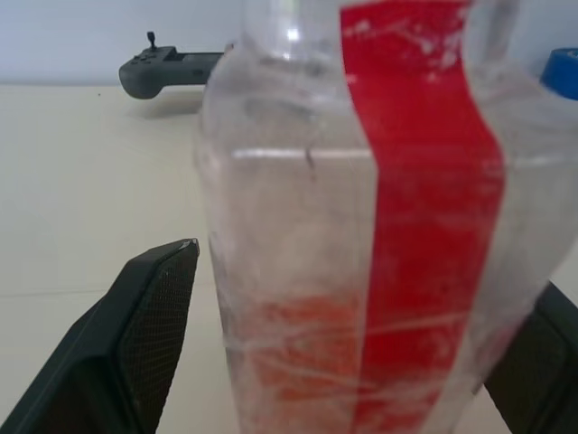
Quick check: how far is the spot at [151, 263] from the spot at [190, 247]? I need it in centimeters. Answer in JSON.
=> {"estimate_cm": 1.8}
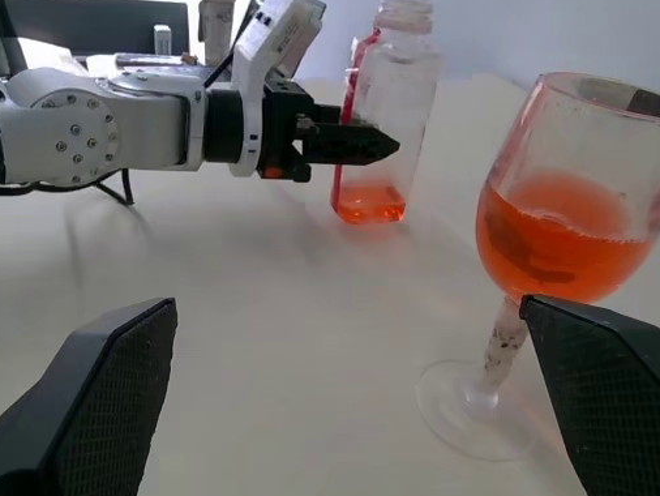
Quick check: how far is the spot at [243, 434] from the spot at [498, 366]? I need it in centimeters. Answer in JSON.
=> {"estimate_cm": 12.9}
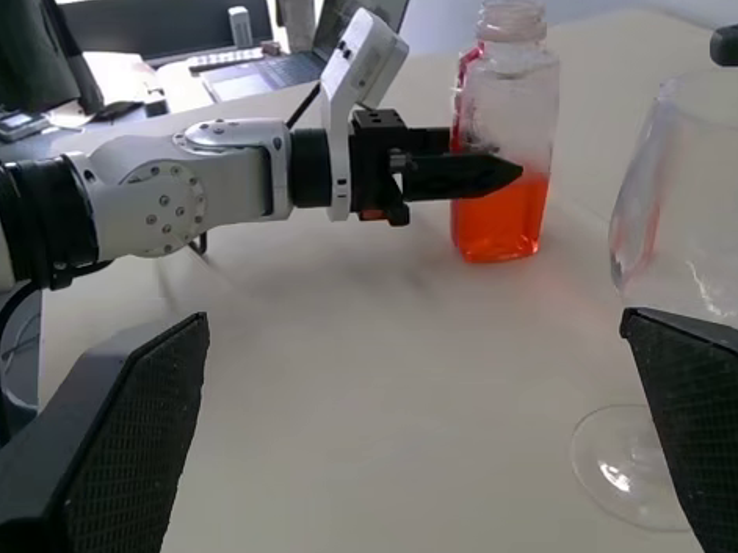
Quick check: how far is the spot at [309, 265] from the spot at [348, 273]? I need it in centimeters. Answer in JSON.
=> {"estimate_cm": 2.9}
